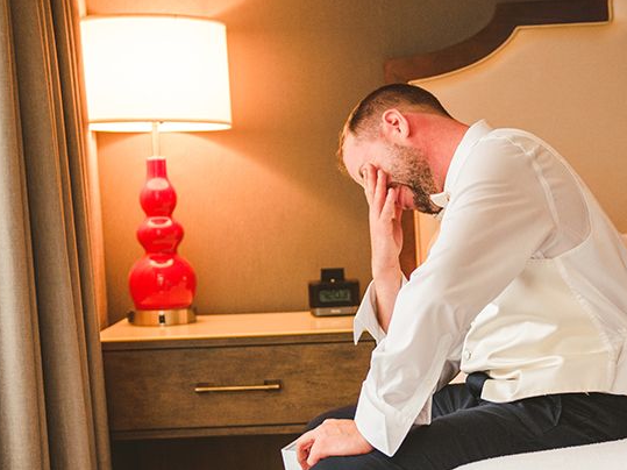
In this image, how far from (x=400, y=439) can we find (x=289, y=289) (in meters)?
1.58

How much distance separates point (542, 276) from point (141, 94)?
1.41 meters

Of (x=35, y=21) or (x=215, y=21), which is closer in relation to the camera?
(x=35, y=21)

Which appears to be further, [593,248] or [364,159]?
[364,159]

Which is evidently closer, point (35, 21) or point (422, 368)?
point (422, 368)

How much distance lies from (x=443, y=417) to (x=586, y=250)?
363 mm

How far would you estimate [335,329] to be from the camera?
2360mm

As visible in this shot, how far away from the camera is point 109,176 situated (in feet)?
9.58

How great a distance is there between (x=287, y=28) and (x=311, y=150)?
38cm

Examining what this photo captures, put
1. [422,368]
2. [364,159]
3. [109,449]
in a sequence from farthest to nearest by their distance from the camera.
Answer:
1. [109,449]
2. [364,159]
3. [422,368]

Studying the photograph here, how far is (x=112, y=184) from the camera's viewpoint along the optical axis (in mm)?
2923

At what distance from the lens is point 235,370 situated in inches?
92.3

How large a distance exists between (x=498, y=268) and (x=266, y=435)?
1.59 m

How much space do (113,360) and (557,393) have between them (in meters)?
1.30

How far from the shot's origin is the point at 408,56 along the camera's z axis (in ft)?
9.42

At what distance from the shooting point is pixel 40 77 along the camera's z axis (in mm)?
2068

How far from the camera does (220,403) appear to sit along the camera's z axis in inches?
92.4

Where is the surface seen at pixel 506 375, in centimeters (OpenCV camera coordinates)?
(33, 24, 152)

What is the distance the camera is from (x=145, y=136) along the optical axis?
2.93 m

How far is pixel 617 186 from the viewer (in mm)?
2732

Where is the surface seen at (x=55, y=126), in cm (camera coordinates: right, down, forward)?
(-58, -25, 218)

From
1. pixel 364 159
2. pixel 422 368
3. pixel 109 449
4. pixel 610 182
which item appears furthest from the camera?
pixel 610 182

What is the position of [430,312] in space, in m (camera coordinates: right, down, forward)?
(0.17, 0.11, 1.32)
